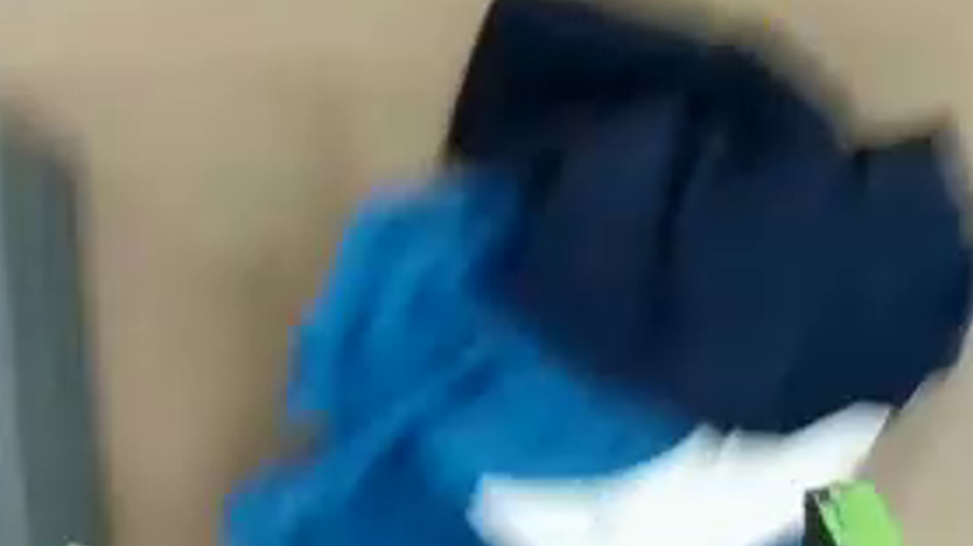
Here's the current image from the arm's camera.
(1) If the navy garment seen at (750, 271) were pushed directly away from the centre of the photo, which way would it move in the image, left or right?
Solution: right
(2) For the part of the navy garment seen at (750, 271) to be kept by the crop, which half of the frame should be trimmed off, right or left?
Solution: left
